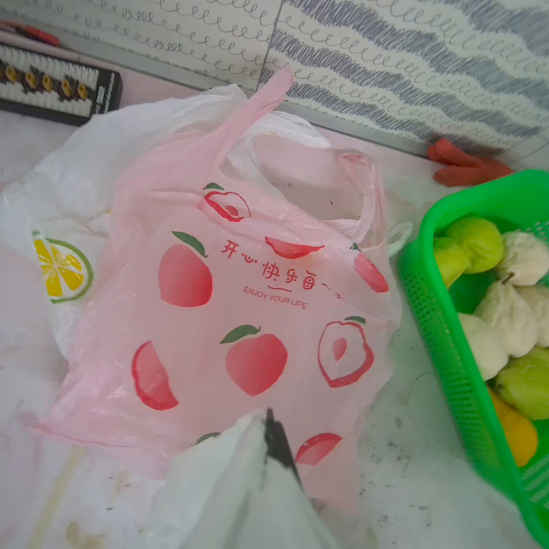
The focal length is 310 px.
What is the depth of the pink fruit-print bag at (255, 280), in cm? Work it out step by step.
True size ≈ 29.9 cm
Edges: (107, 242), (399, 317)
Apparent size = √((399 - 107)² + (317 - 242)²) = 301 px
Depth = focal length · true size / apparent size = 310 · 29.9 / 301 = 30.8 cm
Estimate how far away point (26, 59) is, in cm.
34.1
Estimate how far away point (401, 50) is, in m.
0.361
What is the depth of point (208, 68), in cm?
41.8
